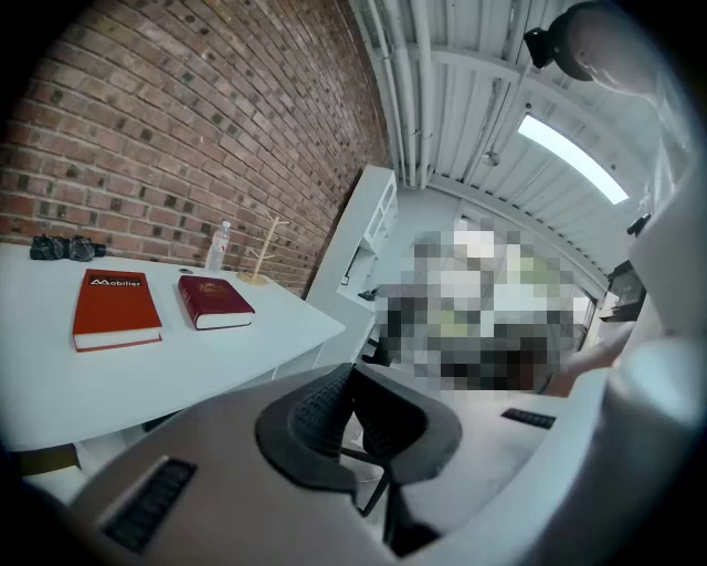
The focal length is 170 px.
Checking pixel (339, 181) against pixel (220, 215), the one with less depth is pixel (220, 215).
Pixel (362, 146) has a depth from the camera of 1.24 metres.
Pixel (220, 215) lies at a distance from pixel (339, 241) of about 0.91 metres.
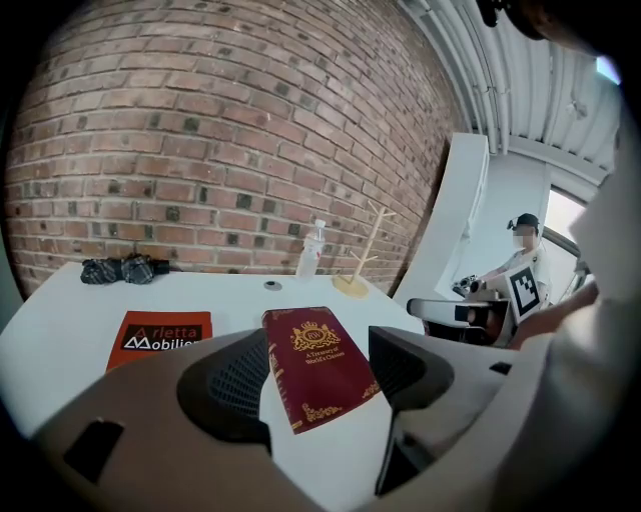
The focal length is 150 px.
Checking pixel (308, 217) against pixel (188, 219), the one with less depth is pixel (188, 219).
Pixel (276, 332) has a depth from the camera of 0.25 metres.
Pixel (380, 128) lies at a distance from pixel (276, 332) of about 0.80 metres.
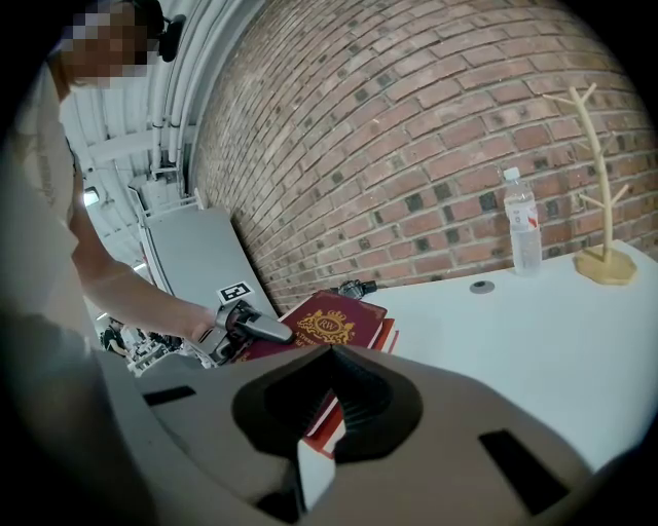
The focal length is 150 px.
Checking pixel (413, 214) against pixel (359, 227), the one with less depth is pixel (413, 214).
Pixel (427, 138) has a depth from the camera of 0.28 metres.
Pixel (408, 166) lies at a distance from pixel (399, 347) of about 0.43 metres.
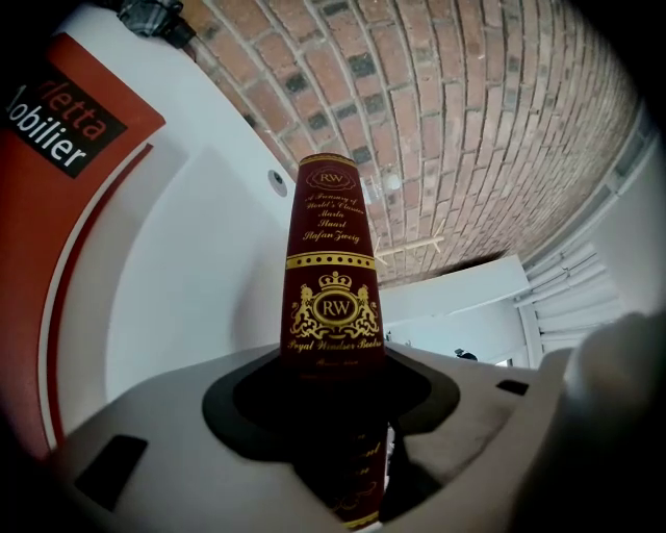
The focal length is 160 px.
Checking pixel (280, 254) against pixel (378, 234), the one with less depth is pixel (280, 254).
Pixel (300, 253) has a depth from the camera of 0.09 metres.
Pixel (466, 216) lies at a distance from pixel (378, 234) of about 0.39 metres.
